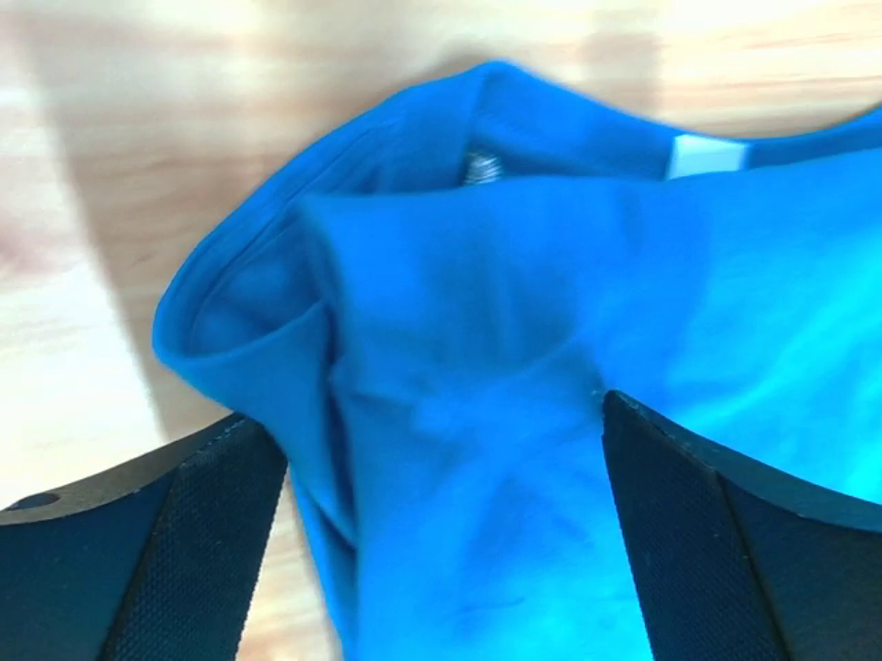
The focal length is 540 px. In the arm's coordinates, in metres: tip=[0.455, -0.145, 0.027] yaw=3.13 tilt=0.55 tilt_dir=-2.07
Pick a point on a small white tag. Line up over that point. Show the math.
Small white tag: at (696, 154)
Where the gripper would land: (446, 408)
Gap right in the picture ≈ 0.076 m
Gap up in the picture ≈ 0.066 m
Picture right, in the arm's axes = (cos(yaw), sin(yaw)) = (cos(3.13), sin(3.13)) = (-1.000, 0.012)
Picture up, in the arm's axes = (-sin(yaw), cos(yaw)) = (-0.012, -1.000)
Move = gap right × picture right + gap up × picture up = 0.076 × (-1.000, 0.012) + 0.066 × (-0.012, -1.000) = (-0.077, -0.065) m
Goal = tip + move = (0.455, -0.145) + (-0.077, -0.065) = (0.378, -0.210) m
Length of the move = √((-0.077)² + (-0.065)²) = 0.101 m
Lined up to begin with (within 0.02 m)? 0.101 ≥ 0.02, so no
